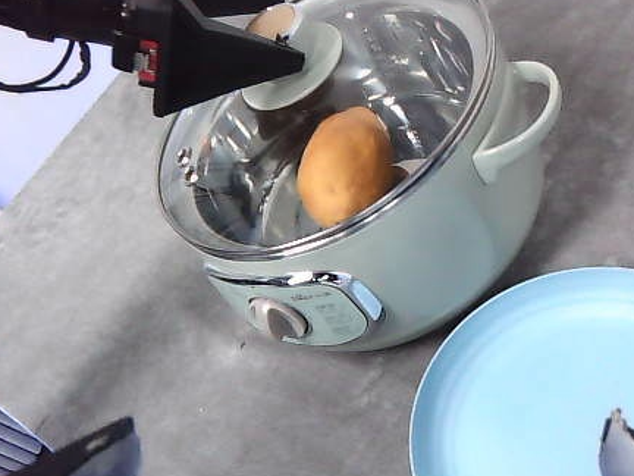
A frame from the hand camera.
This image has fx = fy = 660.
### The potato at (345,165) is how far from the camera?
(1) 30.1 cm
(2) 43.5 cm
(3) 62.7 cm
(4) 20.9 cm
(2)

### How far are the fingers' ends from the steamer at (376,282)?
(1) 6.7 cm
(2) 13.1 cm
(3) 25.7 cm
(3)

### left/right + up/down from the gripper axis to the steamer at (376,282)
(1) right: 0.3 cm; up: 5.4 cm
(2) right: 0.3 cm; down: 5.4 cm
(2)

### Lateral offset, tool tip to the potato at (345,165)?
left: 1.7 cm

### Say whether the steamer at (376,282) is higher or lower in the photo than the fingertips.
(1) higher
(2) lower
(1)

